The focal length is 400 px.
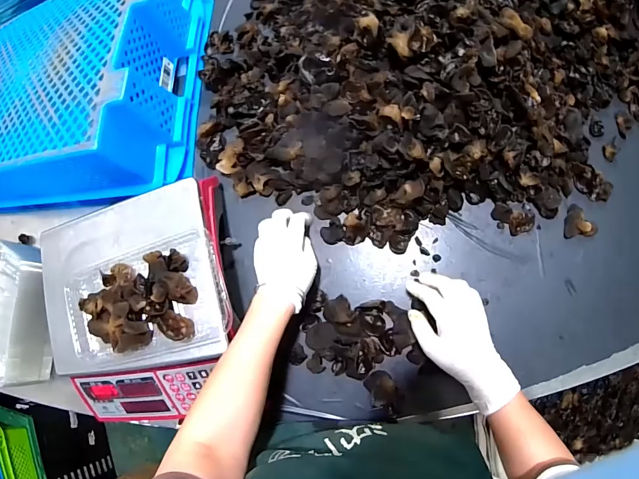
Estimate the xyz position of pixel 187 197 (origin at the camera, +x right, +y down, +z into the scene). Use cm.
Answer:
(-16.2, -4.9, 46.3)

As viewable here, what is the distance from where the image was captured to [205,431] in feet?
1.14

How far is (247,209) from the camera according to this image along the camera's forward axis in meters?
0.56

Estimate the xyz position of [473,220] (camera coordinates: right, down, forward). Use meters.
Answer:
(0.205, -0.022, 0.498)

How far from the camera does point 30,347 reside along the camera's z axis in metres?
0.51

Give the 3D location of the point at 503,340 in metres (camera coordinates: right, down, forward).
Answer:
(0.240, 0.139, 0.469)

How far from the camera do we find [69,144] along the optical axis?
45.1 centimetres

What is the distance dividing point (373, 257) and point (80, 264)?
0.40 meters

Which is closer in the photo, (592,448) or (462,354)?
(462,354)

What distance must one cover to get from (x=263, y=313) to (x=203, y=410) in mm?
129

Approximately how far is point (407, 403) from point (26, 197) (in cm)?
75.3

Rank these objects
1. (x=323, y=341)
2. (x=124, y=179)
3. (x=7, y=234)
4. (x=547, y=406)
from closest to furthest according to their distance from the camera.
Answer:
(x=323, y=341)
(x=124, y=179)
(x=7, y=234)
(x=547, y=406)

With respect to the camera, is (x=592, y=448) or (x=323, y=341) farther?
(x=592, y=448)

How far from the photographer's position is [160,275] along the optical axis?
1.396 feet

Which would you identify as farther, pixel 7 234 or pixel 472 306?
pixel 7 234

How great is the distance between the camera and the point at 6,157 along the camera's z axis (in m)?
0.47

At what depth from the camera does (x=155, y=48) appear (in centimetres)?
54.3

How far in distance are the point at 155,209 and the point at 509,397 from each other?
1.552ft

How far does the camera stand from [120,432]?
1.41m

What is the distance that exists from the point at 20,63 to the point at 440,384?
0.86 meters

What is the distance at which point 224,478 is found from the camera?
311mm

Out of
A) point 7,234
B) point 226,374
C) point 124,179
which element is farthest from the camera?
point 7,234

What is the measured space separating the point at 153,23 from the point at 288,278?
448 millimetres
